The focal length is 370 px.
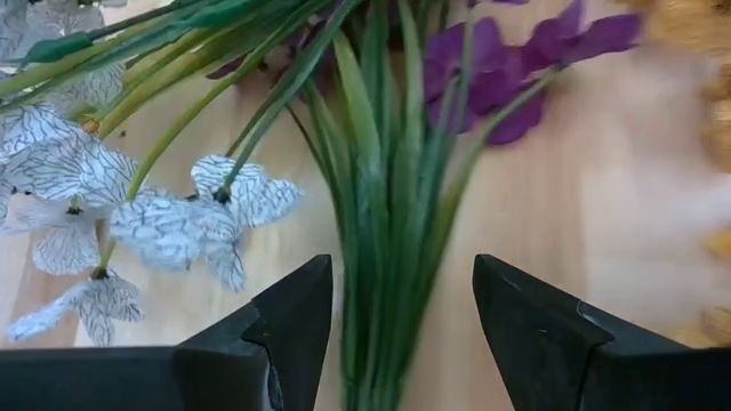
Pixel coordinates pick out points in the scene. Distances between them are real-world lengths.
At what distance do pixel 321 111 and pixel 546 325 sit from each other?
0.331 ft

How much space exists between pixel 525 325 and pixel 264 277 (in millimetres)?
84

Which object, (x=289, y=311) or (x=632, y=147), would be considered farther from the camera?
(x=632, y=147)

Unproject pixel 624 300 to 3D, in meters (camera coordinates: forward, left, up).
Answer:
(0.113, -0.079, -0.028)

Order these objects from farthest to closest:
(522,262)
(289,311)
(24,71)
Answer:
(24,71), (522,262), (289,311)

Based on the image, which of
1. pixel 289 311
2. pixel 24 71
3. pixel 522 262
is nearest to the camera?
pixel 289 311

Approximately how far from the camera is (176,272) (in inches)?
5.05

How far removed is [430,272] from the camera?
120mm

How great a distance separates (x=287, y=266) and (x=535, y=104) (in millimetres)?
104

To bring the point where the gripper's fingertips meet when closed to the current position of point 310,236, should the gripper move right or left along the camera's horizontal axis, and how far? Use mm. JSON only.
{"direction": "left", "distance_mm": 30}

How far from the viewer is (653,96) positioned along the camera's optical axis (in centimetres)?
12.8

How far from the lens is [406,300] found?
11.6cm

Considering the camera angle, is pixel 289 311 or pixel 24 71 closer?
pixel 289 311

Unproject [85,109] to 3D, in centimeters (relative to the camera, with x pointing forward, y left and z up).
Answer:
(14.0, 10.9, 3.8)

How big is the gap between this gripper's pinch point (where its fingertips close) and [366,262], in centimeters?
1.4

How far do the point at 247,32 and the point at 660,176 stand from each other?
0.516 ft

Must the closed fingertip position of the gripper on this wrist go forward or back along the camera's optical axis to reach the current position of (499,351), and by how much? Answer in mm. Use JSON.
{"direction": "back", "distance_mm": 21}

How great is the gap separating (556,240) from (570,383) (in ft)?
0.22

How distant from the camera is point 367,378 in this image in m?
0.11

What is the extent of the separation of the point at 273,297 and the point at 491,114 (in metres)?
0.10

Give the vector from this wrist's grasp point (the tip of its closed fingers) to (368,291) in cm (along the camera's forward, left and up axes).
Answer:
(0.7, 1.0, -0.7)

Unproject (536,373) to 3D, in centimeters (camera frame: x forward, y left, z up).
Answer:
(7.3, -3.3, -3.3)

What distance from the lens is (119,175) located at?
13.5 cm

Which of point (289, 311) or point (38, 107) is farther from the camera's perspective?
point (38, 107)

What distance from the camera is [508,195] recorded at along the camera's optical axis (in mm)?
125

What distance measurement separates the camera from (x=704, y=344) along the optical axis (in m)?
0.10

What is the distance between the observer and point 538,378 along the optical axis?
0.07m
